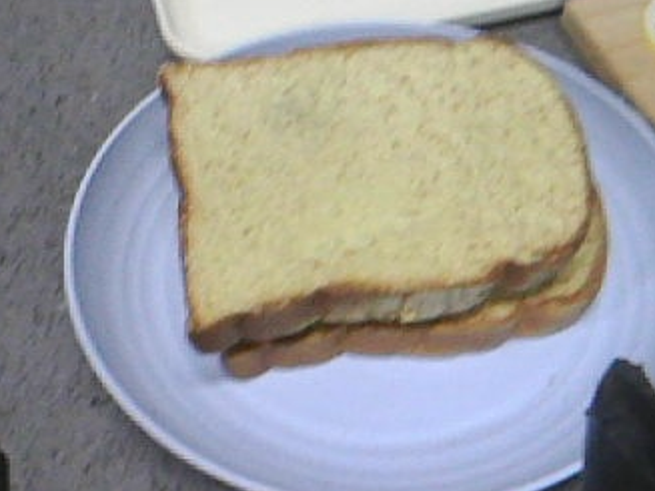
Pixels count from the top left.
If I'm looking through this camera, how far away is pixel 117,21? Answer in cm.
47.2 centimeters
How far away from the viewer does pixel 127,3 sit? Answer in cm.
48.0 centimeters
From where this photo was taken, how far away is pixel 561,287? Answer in cm.
34.1 centimeters
In this image, is pixel 209,425 over 40 centimeters away from the camera? Write 1 for yes and 0 for no.
0
